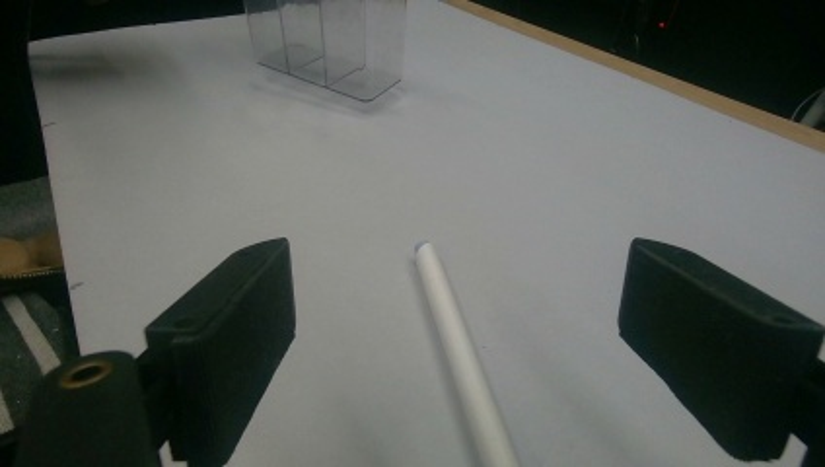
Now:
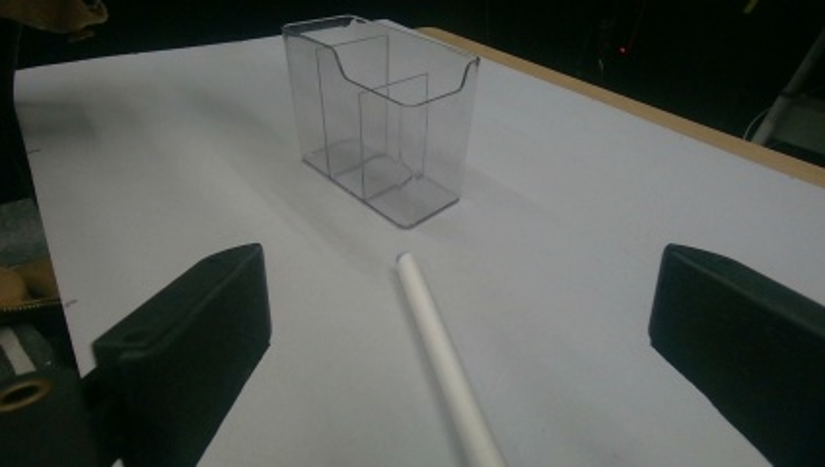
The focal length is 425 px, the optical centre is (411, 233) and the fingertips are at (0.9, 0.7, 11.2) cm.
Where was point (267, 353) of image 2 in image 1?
[292, 343]
